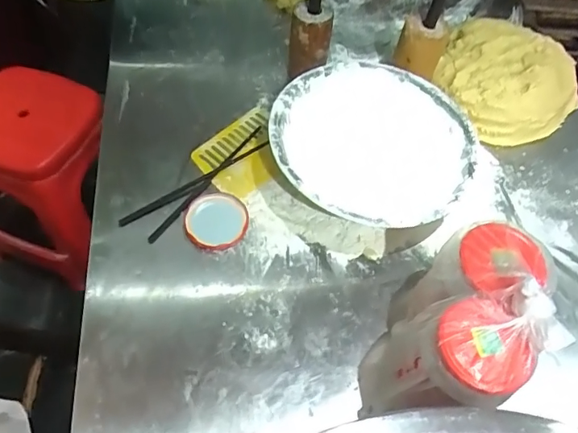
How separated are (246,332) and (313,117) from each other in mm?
316

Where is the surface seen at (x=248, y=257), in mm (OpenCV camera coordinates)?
(-52, 54, 644)

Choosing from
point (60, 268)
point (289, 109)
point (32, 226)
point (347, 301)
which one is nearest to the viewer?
point (347, 301)

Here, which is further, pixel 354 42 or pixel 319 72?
pixel 354 42

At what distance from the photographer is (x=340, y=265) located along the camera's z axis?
2.141 feet

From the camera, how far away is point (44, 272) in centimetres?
141.8

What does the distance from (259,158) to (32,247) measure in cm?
89.3

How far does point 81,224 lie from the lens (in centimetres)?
119.5

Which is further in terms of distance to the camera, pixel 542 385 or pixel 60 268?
pixel 60 268

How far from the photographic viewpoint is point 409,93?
0.739m

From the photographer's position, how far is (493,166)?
0.758 metres

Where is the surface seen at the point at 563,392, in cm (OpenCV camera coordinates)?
(35.9, 23.1, 64.8)

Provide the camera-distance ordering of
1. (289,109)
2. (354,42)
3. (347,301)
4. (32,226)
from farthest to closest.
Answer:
(32,226), (354,42), (289,109), (347,301)

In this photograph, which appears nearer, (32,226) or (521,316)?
(521,316)

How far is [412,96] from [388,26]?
0.236 m

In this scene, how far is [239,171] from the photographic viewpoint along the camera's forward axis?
71.5cm

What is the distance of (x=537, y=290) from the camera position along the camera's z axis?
41.7 cm

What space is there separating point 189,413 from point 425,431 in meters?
0.278

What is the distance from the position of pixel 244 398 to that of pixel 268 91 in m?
0.488

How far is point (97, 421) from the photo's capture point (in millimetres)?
538

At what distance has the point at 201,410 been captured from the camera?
0.548 metres

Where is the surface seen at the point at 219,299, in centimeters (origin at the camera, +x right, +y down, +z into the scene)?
(-8.6, 10.4, 61.5)

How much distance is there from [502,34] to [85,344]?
30.68 inches
